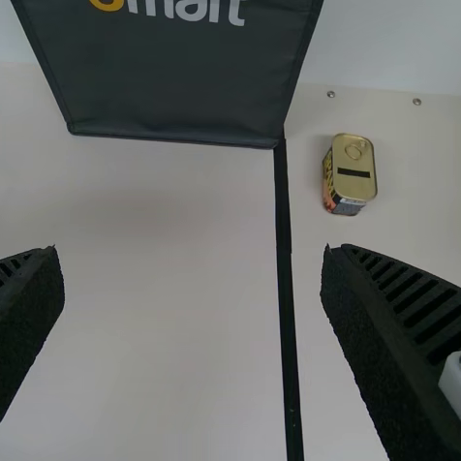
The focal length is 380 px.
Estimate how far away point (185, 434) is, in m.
0.380
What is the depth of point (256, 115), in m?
0.492
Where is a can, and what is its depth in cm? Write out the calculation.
Pixel: (349, 169)
Opposite edges: (350, 135), (350, 215)
Span in the image = 215 - 135 = 80 px
Actual span ≈ 10.8 cm
Depth = focal length × actual span / span in the image = 380 × 10.8 / 80 = 51.3 cm
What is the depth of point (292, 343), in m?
0.427
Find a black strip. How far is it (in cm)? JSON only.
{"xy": [282, 198], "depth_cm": 50.9}
